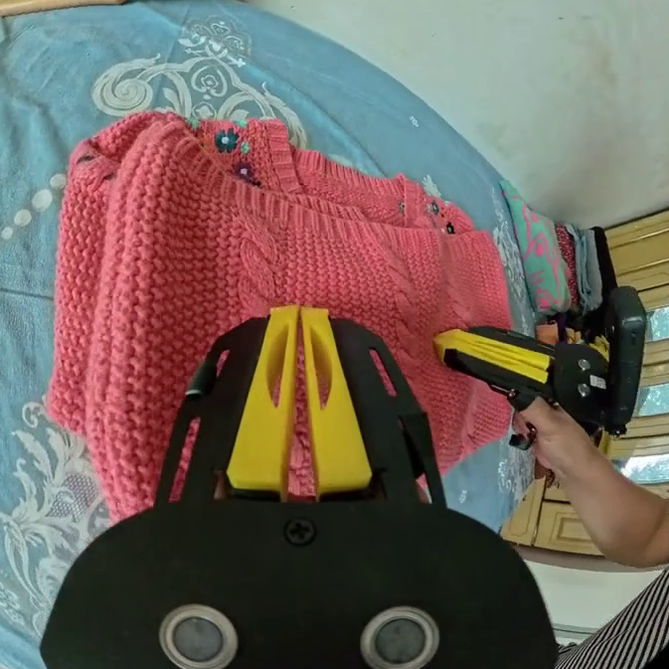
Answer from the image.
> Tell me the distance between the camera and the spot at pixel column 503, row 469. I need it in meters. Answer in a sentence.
It's about 0.481 m away.
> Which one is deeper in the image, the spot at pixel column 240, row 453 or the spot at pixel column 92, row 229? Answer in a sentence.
The spot at pixel column 92, row 229 is the farther one.
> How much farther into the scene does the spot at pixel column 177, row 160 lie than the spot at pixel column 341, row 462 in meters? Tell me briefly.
About 0.069 m further away.
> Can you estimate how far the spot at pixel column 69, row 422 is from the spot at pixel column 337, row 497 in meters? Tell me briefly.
Estimated: 0.158 m.
